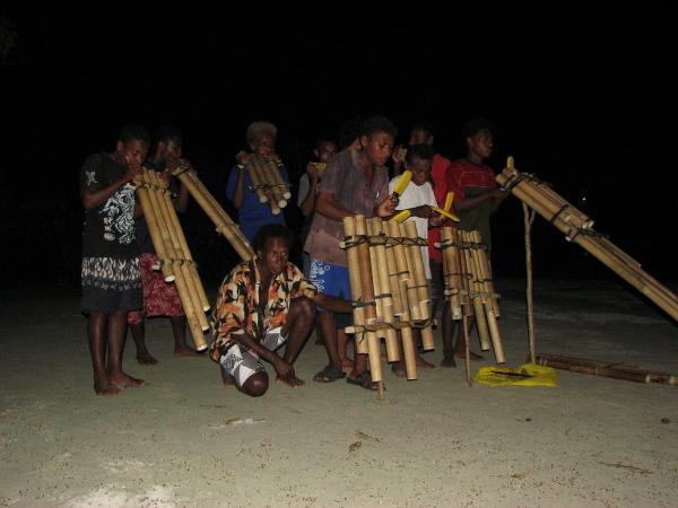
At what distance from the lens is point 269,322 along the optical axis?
5.01 m

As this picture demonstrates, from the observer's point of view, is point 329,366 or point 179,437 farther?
point 329,366

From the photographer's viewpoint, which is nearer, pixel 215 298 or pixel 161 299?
pixel 161 299

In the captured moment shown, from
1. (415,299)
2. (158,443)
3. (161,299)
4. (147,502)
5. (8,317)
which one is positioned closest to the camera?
(147,502)

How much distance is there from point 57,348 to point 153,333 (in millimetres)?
1021

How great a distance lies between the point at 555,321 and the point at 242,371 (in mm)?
4570

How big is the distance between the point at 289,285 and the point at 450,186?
1532 millimetres

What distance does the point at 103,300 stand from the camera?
4.72m

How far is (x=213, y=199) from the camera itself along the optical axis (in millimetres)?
5582

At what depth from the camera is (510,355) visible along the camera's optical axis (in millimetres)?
6109

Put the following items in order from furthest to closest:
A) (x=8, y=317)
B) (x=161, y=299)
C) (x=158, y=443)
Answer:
(x=8, y=317)
(x=161, y=299)
(x=158, y=443)

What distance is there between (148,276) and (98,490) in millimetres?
2828

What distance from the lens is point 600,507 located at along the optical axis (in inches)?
116

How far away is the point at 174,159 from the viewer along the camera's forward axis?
557 centimetres

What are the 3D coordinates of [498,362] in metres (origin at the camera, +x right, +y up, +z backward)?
(1.24, -0.85, -5.53)

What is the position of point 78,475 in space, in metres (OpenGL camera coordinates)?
(-1.21, -1.03, -3.30)

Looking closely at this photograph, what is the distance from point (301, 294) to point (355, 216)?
0.79 m

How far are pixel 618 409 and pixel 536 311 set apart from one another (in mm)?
4579

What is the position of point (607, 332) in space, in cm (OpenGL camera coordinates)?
(273, -80, -725)

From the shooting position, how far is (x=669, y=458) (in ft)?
11.5

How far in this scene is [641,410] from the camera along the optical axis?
432 cm

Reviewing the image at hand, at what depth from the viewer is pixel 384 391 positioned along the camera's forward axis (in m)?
4.80

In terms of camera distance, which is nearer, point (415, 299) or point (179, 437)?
point (179, 437)
